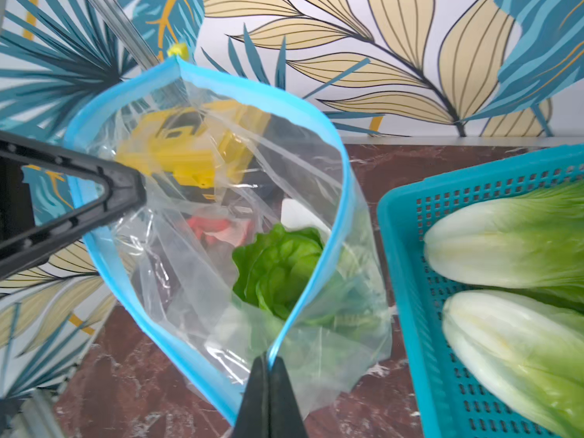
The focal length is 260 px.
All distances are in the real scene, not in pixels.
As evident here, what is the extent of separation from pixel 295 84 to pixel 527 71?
36.2 cm

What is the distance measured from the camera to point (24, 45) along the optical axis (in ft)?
1.451

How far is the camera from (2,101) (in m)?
0.426

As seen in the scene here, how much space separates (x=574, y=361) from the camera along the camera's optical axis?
0.246 metres

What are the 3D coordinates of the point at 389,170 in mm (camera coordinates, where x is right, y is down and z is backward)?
(178, -84, -511)

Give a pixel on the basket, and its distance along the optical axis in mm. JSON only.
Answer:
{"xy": [397, 241], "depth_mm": 346}

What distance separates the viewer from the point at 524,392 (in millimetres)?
257

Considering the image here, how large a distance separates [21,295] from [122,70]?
0.521 meters

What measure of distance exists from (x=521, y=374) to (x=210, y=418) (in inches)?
15.41

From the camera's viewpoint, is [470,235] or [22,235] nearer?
[22,235]

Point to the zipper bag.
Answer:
(343, 184)

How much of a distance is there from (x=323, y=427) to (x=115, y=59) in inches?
31.29

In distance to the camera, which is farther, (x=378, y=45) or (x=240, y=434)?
(x=378, y=45)

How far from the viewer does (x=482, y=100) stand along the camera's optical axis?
18.01 inches

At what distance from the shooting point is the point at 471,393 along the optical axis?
322 mm

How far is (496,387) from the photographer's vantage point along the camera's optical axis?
0.276 meters

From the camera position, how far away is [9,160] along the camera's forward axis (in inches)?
4.22

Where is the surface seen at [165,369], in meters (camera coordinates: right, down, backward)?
(-0.233, 0.256, -0.458)

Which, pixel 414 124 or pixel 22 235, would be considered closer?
pixel 22 235
